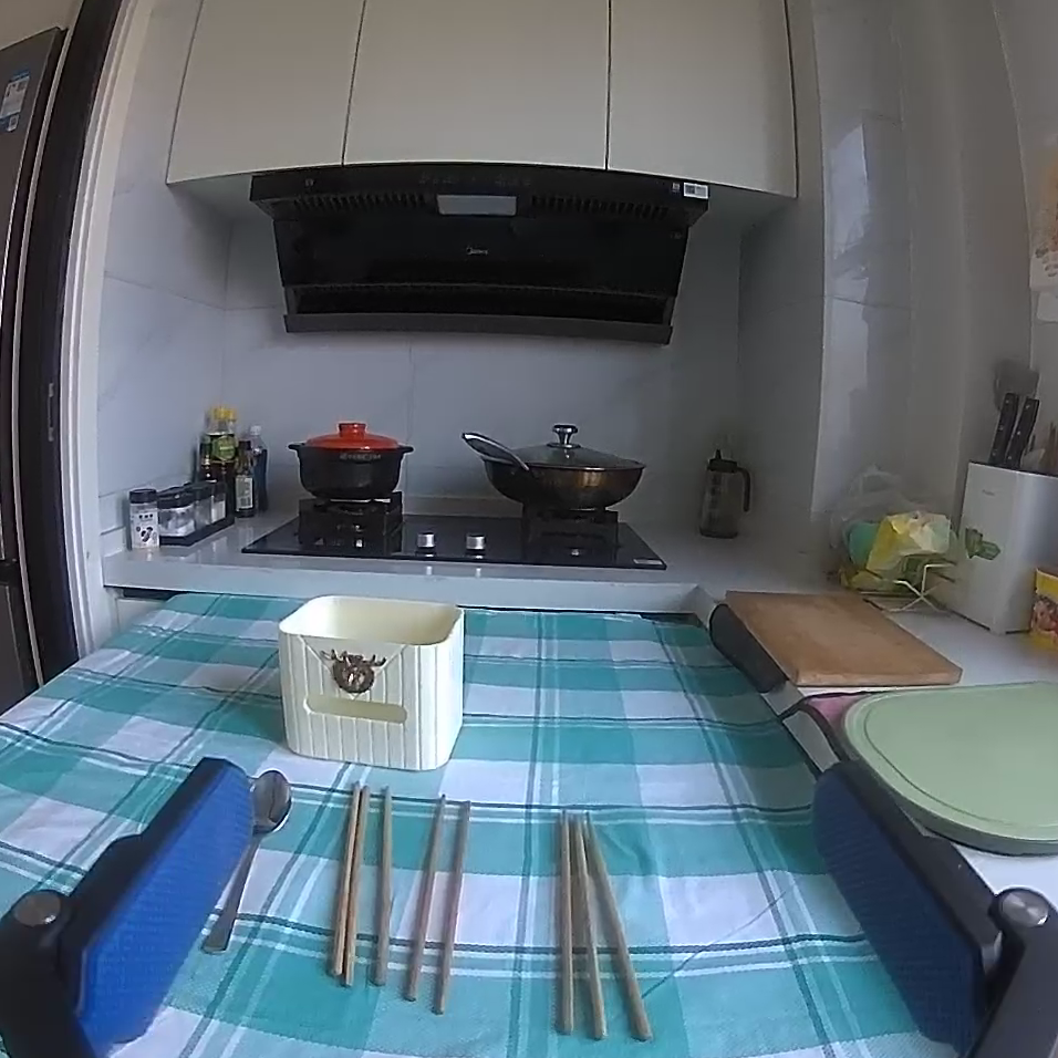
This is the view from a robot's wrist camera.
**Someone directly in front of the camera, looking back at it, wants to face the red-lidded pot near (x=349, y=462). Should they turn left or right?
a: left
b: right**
b

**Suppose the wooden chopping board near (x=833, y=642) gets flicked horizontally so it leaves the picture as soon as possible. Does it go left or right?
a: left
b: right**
b

